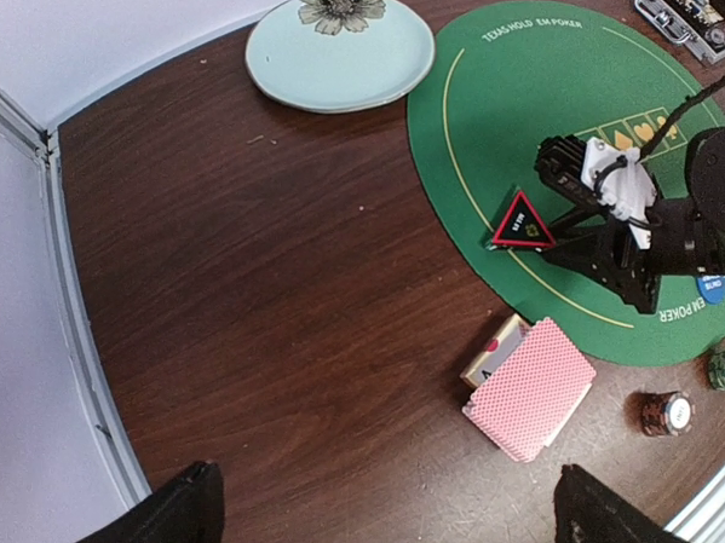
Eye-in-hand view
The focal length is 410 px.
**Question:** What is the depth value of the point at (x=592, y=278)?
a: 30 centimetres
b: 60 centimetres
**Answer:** a

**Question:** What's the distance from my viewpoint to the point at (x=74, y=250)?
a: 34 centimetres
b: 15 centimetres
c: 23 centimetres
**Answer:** a

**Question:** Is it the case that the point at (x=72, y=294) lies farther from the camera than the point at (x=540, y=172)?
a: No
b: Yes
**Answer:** b

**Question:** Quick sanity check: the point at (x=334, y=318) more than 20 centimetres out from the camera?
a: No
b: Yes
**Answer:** b

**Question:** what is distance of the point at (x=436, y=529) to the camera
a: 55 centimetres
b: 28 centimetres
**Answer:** b

